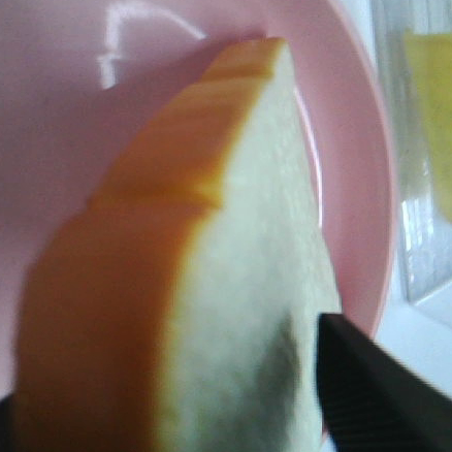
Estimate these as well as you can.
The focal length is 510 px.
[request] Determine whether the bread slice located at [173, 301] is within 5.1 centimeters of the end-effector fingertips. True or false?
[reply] False
